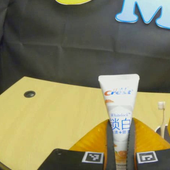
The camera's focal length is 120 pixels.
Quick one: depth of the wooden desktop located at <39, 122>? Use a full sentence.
The wooden desktop located at <39, 122> lies at roughly 39.6 centimetres from the camera.
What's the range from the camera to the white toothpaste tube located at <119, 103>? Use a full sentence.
From the lens, the white toothpaste tube located at <119, 103> is about 10.9 centimetres away.
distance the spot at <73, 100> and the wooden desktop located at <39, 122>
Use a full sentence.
The direct distance between the spot at <73, 100> and the wooden desktop located at <39, 122> works out to 21.0 centimetres.
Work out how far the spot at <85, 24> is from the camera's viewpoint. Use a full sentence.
In camera coordinates, the spot at <85, 24> has a depth of 61.7 centimetres.
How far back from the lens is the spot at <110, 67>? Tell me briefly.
The depth of the spot at <110, 67> is 70.2 centimetres.
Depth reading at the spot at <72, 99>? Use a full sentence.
In camera coordinates, the spot at <72, 99> has a depth of 56.4 centimetres.
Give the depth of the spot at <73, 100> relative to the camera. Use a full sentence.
The distance between the lens and the spot at <73, 100> is 55.2 centimetres.
